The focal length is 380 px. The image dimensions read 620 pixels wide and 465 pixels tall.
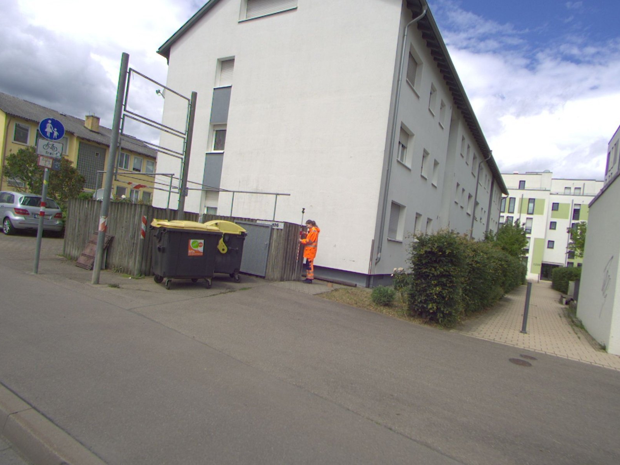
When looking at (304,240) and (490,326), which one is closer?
(490,326)

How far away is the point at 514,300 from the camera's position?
16997 mm

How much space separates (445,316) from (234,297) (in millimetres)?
4271

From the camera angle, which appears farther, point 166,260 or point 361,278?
point 361,278

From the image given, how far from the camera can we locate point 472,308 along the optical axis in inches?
386

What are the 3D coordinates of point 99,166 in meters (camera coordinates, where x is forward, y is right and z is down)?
(36.77, -20.01, -6.03)

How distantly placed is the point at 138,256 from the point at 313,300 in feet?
13.3

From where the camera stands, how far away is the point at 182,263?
7685mm

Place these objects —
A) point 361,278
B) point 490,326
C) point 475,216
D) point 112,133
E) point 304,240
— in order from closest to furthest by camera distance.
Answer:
point 490,326 < point 304,240 < point 361,278 < point 475,216 < point 112,133

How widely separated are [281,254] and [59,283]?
5.08m

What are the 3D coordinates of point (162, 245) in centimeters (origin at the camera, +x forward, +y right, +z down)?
(777, -297, 25)

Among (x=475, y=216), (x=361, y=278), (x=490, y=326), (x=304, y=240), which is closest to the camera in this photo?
(x=490, y=326)

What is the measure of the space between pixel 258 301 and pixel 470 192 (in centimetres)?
2201

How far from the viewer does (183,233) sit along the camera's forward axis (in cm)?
764

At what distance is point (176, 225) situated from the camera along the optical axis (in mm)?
7691

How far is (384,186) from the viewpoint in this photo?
41.5ft

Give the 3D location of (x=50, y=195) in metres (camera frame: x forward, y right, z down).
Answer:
(17.98, -12.01, -1.66)

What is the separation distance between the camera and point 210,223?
991 cm

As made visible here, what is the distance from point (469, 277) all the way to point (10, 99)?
44.3 metres

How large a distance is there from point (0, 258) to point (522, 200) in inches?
2504

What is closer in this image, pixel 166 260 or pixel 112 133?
pixel 166 260

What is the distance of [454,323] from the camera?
8151 millimetres

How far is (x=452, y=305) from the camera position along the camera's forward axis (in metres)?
7.68
